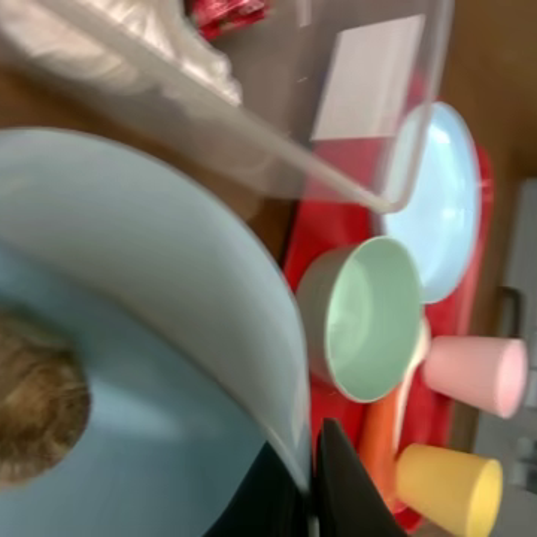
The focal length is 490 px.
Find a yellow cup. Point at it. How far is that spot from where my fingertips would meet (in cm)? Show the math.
Where the fingertips would meet: at (308, 441), depth ≈ 9.5 cm
Yellow cup: at (449, 482), depth ≈ 43.0 cm
Ahead = object depth - fingertip depth = 43.0 - 9.5 = 33.5 cm
Right of the fingertips ≈ 12.3 cm
Down from the fingertips ≈ 15.6 cm
Distance = √(ahead² + right² + down²) = √(33.5² + 12.3² + 15.6²) = 38.9 cm
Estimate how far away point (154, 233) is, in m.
0.08
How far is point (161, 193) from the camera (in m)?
0.09
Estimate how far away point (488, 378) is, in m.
0.44
